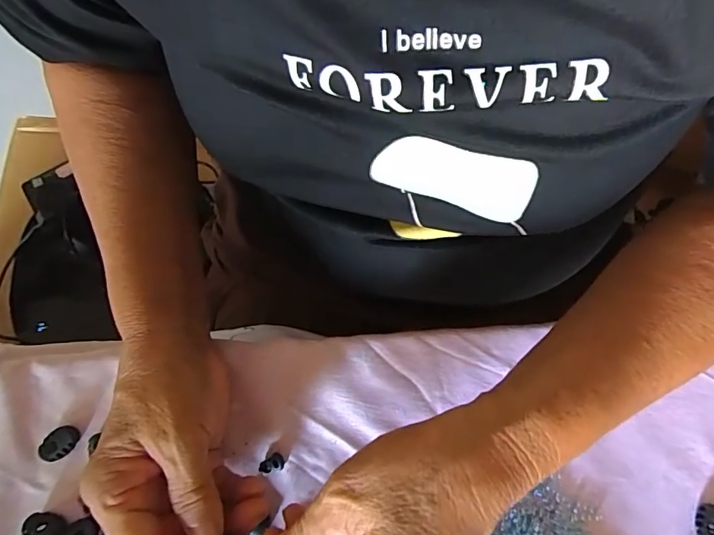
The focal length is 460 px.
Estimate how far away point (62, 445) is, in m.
0.28
